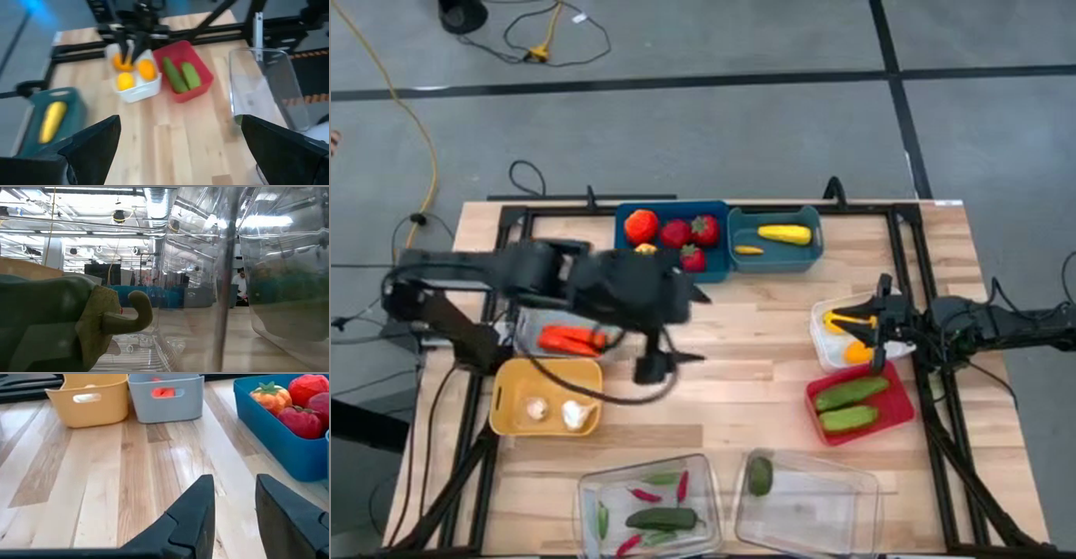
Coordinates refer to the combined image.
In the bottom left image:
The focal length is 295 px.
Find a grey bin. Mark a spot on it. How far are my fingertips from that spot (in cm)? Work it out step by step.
Where the fingertips would meet: pixel (236, 490), depth ≈ 10.9 cm
Grey bin: pixel (171, 401), depth ≈ 53.1 cm
Forward = object depth − fingertip depth = 53.1 − 10.9 = 42.2 cm
Right of the fingertips ≈ -7.6 cm
Down from the fingertips ≈ -8.7 cm
Distance = √(forward² + right² + down²) = √(42.2² + (-7.6)² + (-8.7)²) = 43.8 cm
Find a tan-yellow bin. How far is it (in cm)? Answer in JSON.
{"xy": [90, 401], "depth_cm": 51.5}
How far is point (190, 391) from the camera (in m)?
0.53
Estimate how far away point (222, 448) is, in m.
0.46
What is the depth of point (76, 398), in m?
0.51
